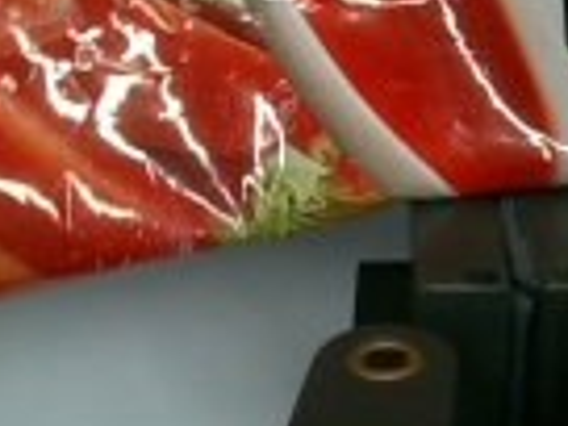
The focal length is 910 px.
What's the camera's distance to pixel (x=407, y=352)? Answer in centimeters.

7.2 cm.

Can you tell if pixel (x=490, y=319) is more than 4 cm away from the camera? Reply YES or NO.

YES.

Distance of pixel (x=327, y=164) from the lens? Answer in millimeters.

93 mm.

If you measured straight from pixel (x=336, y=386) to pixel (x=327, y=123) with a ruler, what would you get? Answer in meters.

0.033 m.

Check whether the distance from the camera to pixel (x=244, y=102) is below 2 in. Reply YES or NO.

NO.

